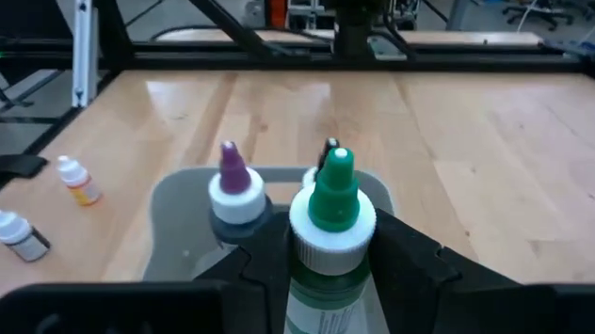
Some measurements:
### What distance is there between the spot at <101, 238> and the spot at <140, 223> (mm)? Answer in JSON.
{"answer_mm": 31}

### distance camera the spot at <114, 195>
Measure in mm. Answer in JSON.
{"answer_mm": 281}

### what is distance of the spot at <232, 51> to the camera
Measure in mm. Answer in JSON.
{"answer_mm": 490}

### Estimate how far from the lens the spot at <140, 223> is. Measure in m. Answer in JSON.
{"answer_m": 0.257}

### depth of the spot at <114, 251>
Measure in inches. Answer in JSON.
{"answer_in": 9.3}

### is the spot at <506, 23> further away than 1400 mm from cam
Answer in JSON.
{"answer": true}

